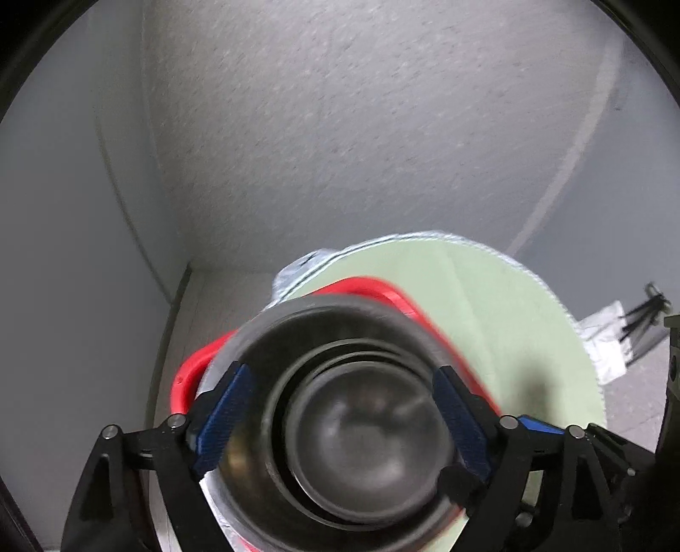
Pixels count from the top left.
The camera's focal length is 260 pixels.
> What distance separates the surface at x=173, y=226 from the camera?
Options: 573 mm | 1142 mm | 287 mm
1142 mm
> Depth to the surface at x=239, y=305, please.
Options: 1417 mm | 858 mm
1417 mm
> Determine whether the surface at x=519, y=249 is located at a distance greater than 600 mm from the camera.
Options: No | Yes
Yes
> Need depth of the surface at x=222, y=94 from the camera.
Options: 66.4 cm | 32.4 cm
66.4 cm
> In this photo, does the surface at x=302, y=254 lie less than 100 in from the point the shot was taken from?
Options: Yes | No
Yes
